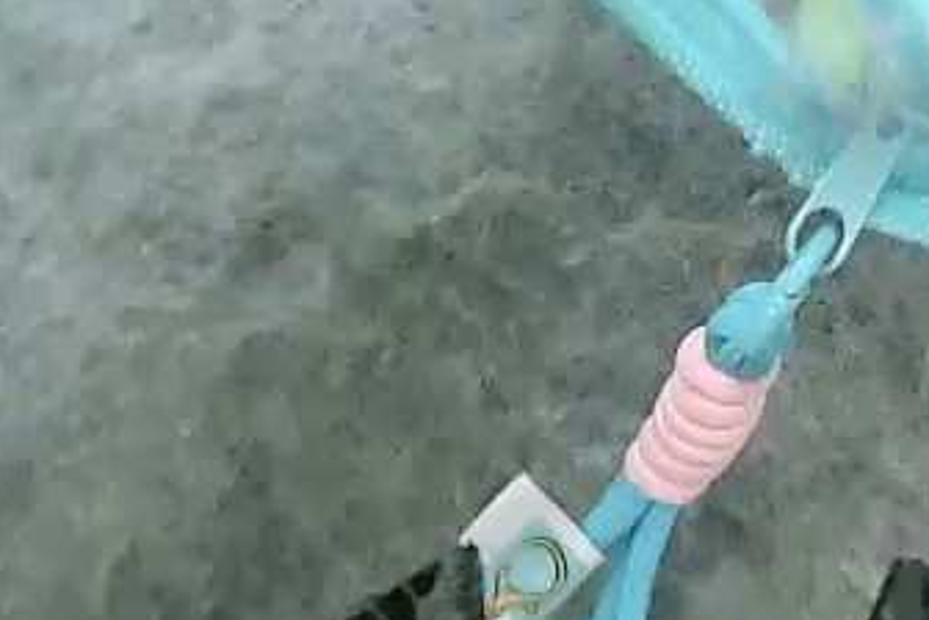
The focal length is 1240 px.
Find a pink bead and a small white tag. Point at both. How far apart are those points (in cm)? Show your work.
Pink bead: pixel (706, 419), depth ≈ 19.2 cm
Small white tag: pixel (540, 557), depth ≈ 22.6 cm
Difference across the image ≈ 3.7 cm
Depth difference = 22.6 - 19.2 = 3.4 cm
Distance = √(difference across the image² + depth difference²) = √(3.7² + 3.4²) = 5.0 cm
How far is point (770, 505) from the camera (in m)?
0.240
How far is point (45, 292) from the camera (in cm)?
23.0
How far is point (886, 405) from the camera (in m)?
0.251
